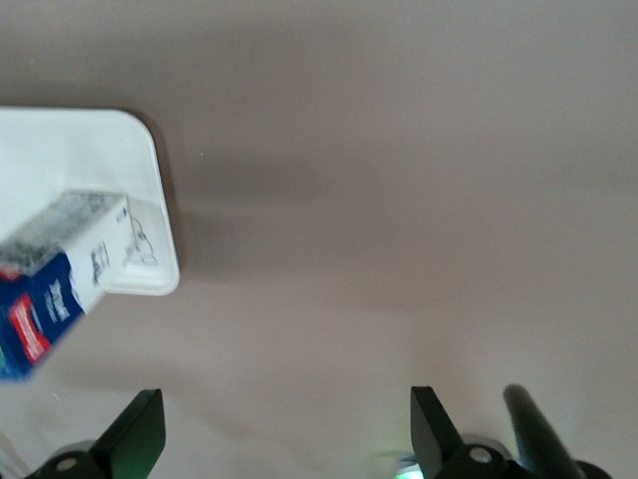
| depth of the surface at (290, 29) (cm) | 35 |
| depth to the tray at (64, 165) (cm) | 44 |
| estimated depth of the milk at (41, 294) (cm) | 33 |
